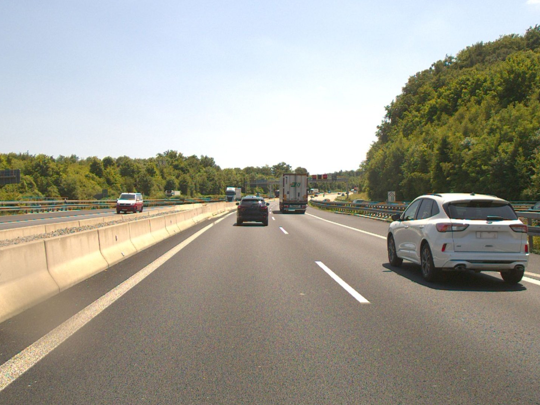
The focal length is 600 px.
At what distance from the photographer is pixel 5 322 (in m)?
7.27

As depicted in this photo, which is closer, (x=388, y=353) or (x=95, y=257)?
(x=388, y=353)

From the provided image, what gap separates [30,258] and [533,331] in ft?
22.5

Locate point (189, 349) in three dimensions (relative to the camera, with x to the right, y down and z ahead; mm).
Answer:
(-827, 1430, 6149)

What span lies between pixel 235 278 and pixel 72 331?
197 inches

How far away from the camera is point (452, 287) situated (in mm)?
10320

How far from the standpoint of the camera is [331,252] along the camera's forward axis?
17.5 m

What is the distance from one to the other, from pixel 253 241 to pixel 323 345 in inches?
587

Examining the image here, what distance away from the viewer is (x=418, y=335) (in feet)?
22.8

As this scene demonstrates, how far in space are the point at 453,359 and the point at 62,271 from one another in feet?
22.2

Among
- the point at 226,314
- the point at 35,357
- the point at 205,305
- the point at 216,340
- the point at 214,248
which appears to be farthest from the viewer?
the point at 214,248

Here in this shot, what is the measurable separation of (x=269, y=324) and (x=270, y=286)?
3.11 meters

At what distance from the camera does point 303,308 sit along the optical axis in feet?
27.8

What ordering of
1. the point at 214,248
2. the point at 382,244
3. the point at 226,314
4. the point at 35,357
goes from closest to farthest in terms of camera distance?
the point at 35,357, the point at 226,314, the point at 214,248, the point at 382,244

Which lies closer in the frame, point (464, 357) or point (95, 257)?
point (464, 357)

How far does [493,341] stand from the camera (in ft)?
22.2

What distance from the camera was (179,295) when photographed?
9532mm

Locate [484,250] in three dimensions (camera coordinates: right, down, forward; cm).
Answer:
(347, 74, 988)

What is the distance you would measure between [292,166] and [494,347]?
5522cm

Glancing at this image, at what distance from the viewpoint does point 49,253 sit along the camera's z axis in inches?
379

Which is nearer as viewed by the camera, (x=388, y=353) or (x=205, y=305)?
(x=388, y=353)

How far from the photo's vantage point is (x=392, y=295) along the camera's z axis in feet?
32.2

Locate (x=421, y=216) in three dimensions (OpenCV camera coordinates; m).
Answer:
(3.13, 0.27, 12.58)
